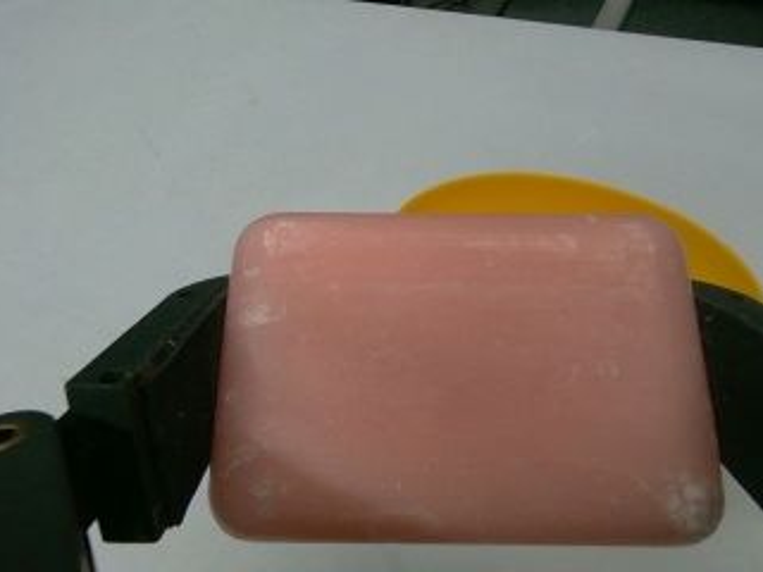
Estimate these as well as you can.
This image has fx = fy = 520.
Q1. In this image, is the pink soap bar at (463, 396) narrower than 1 inch?
A1. no

